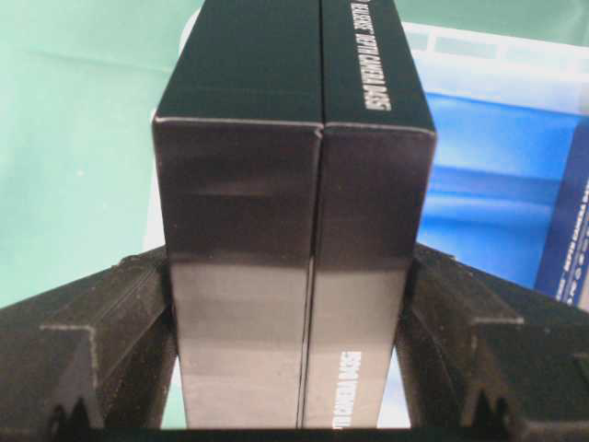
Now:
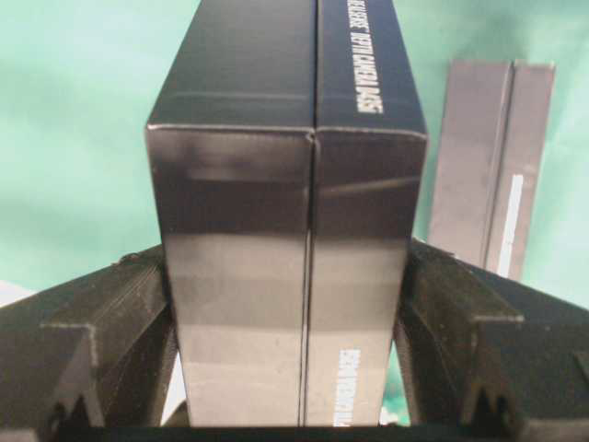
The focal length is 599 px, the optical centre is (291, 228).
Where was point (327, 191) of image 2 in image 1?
moved
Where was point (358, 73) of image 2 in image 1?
moved
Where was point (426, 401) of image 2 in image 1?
on the gripper
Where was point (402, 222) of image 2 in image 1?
moved
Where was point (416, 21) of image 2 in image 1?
hidden
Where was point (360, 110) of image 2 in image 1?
moved
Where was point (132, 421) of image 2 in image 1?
on the gripper
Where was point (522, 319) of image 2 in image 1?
on the gripper
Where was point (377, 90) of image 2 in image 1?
moved
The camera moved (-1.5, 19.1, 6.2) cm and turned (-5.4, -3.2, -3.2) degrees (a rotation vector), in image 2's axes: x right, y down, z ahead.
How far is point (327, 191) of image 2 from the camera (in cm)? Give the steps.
In image 1: it moved, so can't triangulate
Estimated depth ≈ 10.6 cm
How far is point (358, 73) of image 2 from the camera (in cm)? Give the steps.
In image 1: it moved, so can't triangulate
Estimated depth ≈ 11.4 cm
